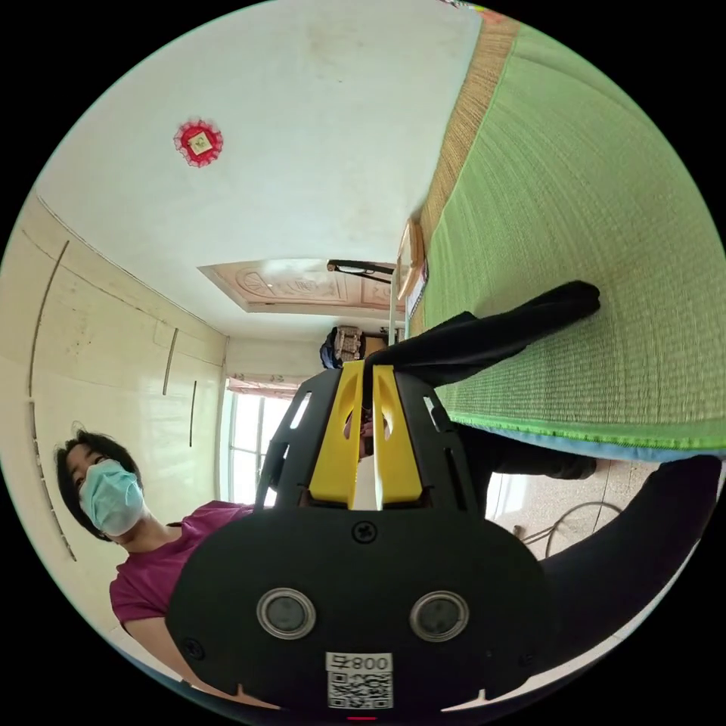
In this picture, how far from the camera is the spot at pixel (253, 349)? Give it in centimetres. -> The spot at pixel (253, 349) sits about 443.3 cm away.
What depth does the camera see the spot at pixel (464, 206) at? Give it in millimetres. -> Maybe 635 mm.
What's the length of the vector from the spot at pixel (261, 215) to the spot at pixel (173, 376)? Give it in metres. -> I'd say 3.491 m.
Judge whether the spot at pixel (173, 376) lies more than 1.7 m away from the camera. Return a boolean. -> true
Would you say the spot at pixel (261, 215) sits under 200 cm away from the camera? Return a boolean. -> true
